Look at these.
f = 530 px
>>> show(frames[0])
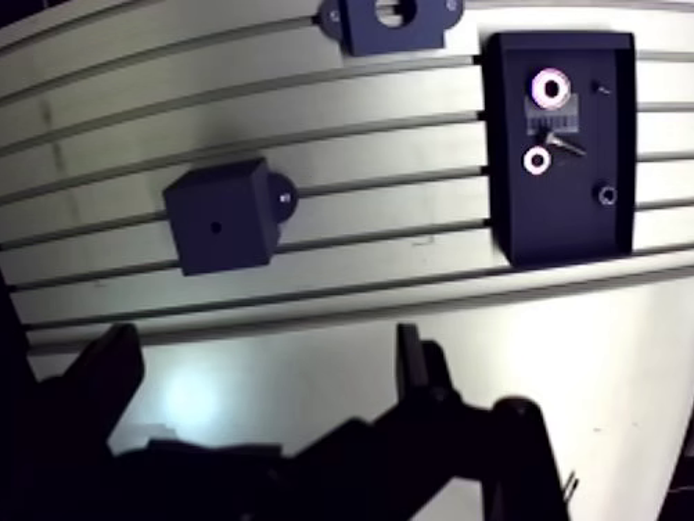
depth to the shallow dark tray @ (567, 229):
473 millimeters
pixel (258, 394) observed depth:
544 millimeters
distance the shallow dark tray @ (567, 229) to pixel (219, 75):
347 millimeters
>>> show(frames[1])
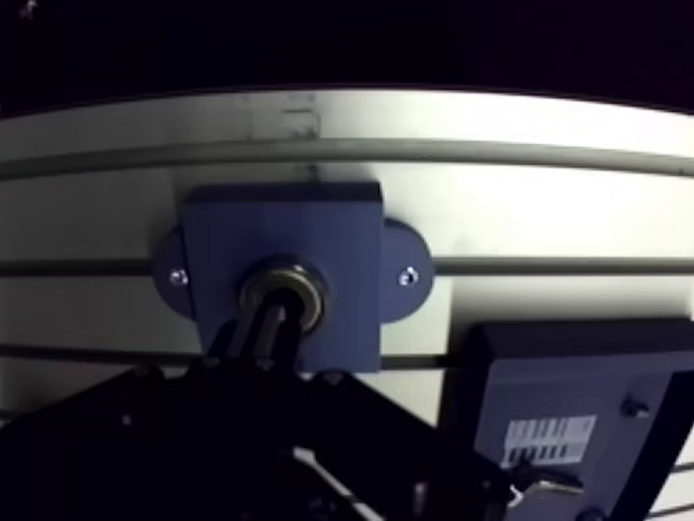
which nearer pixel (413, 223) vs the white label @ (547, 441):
Pixel (413, 223)
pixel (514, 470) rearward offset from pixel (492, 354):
55 millimeters
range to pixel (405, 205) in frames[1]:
214 millimeters
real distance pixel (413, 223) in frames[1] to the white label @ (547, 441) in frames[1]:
144 millimeters
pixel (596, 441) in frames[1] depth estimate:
260 millimeters
